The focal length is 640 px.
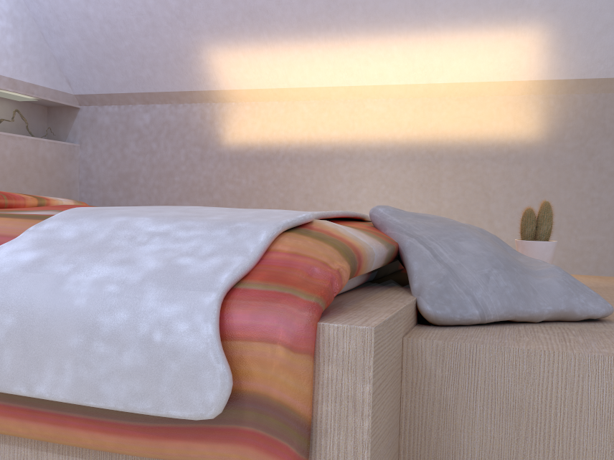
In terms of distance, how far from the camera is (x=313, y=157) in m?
4.19

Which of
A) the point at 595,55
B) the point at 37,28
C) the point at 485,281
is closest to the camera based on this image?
the point at 485,281

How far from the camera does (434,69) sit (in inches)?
149

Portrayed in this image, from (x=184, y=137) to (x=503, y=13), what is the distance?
89.5 inches

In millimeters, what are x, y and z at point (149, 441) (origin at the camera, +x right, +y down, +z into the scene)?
(-239, 321, 973)

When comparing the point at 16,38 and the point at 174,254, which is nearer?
the point at 174,254

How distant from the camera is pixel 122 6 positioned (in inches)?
160

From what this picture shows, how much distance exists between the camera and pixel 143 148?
4.63 metres

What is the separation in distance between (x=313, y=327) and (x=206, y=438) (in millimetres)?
233

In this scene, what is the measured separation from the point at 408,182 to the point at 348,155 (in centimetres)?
43

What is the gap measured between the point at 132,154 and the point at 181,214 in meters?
3.65

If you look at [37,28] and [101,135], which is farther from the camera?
[101,135]

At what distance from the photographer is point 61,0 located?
4.17m

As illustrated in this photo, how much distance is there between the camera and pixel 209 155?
14.6 ft

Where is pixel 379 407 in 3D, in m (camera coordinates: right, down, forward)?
(0.11, 0.26, 0.94)

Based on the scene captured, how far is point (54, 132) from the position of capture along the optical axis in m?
4.89

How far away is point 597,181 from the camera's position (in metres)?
3.61

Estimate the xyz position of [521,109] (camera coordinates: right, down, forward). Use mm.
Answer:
(1274, -719, 3745)

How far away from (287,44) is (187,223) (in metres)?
3.04

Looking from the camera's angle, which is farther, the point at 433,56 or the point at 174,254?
the point at 433,56

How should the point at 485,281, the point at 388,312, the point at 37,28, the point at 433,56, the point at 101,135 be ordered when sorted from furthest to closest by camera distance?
the point at 101,135
the point at 37,28
the point at 433,56
the point at 485,281
the point at 388,312

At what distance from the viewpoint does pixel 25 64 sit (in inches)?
169

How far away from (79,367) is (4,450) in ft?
0.95
